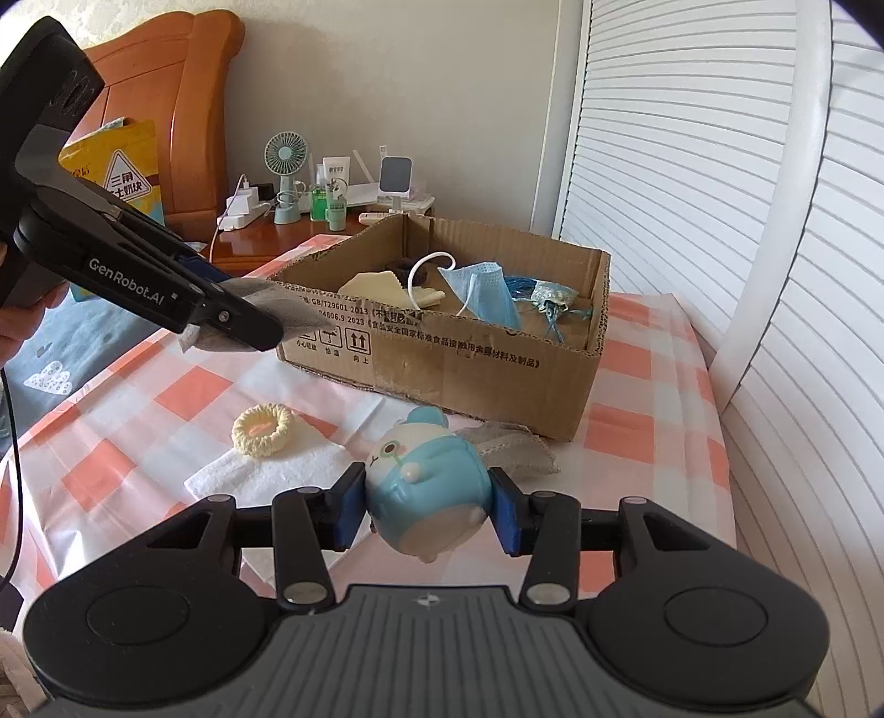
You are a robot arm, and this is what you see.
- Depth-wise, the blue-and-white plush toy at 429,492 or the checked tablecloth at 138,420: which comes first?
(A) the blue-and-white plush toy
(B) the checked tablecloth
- A
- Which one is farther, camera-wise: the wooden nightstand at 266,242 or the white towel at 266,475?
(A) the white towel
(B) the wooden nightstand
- B
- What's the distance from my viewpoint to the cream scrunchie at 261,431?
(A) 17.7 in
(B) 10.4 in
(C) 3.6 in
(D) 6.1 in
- B
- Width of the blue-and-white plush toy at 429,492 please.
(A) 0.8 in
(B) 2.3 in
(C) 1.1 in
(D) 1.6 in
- D
